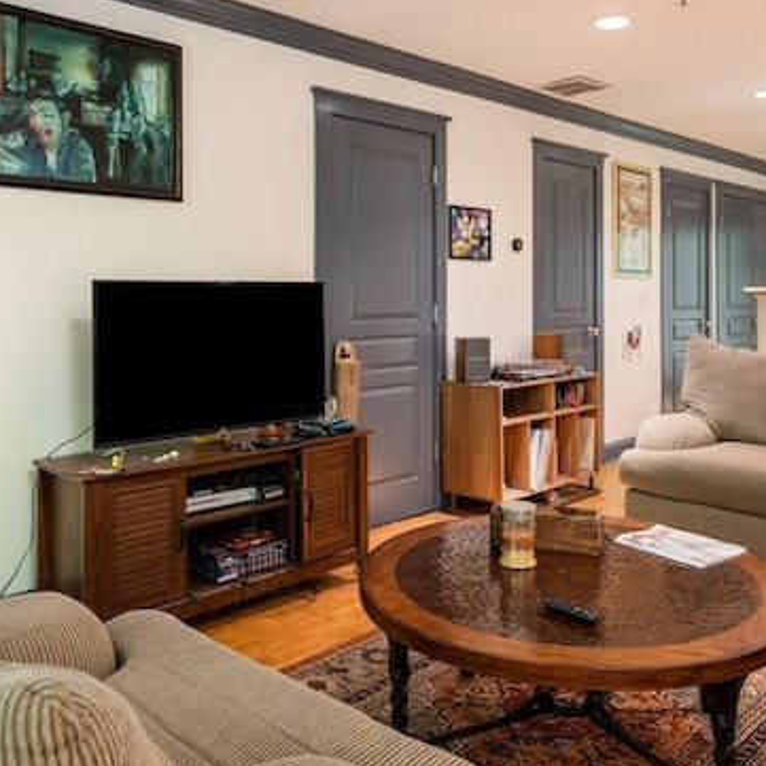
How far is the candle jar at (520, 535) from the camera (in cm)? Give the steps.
Opposite edges: (517, 500), (517, 570)
True span across the view ≈ 18.7 cm
Span in pixels = 570 - 500 = 70 px
Focal length ≈ 800 px
Depth = focal length × true span / span in pixels = 800 × 18.7 / 70 = 213.7 cm
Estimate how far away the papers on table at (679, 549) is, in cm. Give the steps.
Opposite edges: (613, 540), (746, 552)
True span across the view ≈ 38.0 cm
Span in pixels = √((746 - 613)² + (552 - 540)²) = 134 px
Depth = focal length × true span / span in pixels = 800 × 38.0 / 134 = 226.9 cm
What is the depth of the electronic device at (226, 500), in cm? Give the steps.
Opposite edges: (185, 505), (257, 491)
True span across the view ≈ 27.3 cm
Span in pixels = √((257 - 185)² + (505 - 491)²) = 73 px
Depth = focal length × true span / span in pixels = 800 × 27.3 / 73 = 299.2 cm
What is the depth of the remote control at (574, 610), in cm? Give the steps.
Opposite edges: (542, 603), (598, 620)
True span across the view ≈ 13.2 cm
Span in pixels = √((598 - 542)² + (620 - 603)²) = 59 px
Depth = focal length × true span / span in pixels = 800 × 13.2 / 59 = 179.0 cm
